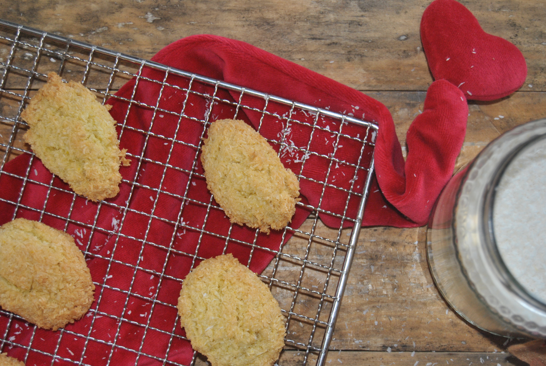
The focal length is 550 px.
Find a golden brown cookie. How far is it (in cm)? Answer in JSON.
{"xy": [75, 138], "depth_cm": 29.4}
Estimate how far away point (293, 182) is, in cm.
30.1
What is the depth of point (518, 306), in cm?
25.2
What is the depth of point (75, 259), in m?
0.299
